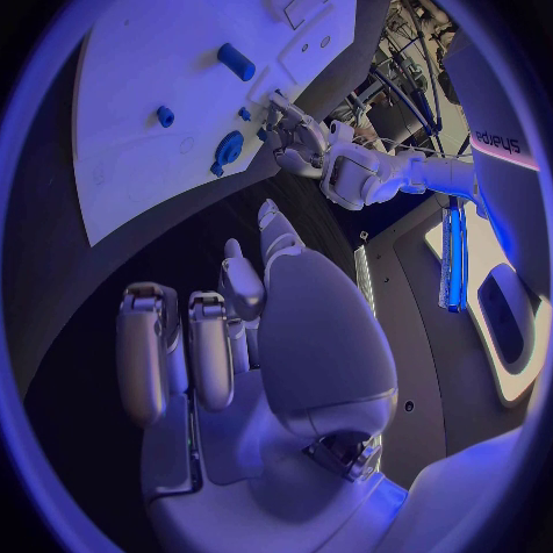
Camera distance of the point at (160, 221)?
About 0.25m.

I'm trying to tell which is farther from the camera, the point at (346, 117) or the point at (327, 238).
The point at (327, 238).

Say whether the point at (409, 215) is located less than 4m from the camera that shot this. Yes or no?
Yes.

So is the point at (184, 216) further from the camera than 0.8m, would you say? Yes or no?
No.

What's the straight distance from the point at (346, 117) over to the point at (304, 194)?
About 0.88m.

Is the point at (304, 194) less than 0.89m out from the lens? Yes or no?
No.

The point at (407, 249) is how far from the camera?
About 1.75m.

